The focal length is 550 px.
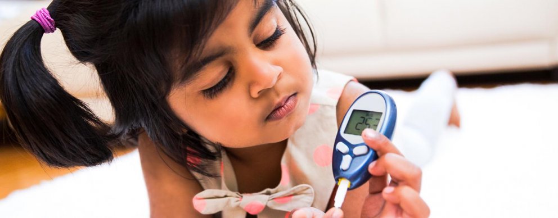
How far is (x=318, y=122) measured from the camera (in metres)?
0.81

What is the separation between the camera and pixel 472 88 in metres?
1.49

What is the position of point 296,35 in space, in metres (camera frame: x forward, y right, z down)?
(0.69, 0.02, -0.09)

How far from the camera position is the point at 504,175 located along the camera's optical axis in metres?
0.88

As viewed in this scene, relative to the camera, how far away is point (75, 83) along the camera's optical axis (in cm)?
95

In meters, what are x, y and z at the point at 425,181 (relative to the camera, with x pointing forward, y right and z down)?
(0.90, 0.24, 0.12)

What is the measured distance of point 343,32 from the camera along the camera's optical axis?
5.13 feet

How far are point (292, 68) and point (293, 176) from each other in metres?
0.22

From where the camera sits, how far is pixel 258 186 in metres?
0.81

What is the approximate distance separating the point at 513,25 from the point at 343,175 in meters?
1.11

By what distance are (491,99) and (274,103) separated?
0.83 metres

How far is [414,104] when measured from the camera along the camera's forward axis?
113 cm

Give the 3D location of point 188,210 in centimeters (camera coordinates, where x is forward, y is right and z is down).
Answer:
(80, -13, 15)

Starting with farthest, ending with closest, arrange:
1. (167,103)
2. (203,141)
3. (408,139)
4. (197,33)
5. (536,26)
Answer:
1. (536,26)
2. (408,139)
3. (203,141)
4. (167,103)
5. (197,33)

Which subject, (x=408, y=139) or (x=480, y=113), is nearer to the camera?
(x=408, y=139)

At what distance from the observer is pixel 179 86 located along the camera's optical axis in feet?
2.00

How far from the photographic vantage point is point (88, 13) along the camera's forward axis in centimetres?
63

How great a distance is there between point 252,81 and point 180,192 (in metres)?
0.29

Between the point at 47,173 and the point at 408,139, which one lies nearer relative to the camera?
the point at 408,139

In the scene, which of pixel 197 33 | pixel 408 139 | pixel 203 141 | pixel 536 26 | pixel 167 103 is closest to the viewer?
pixel 197 33

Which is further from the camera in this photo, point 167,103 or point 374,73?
point 374,73

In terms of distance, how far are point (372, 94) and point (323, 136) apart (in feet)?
0.79

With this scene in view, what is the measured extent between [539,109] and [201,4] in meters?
0.88
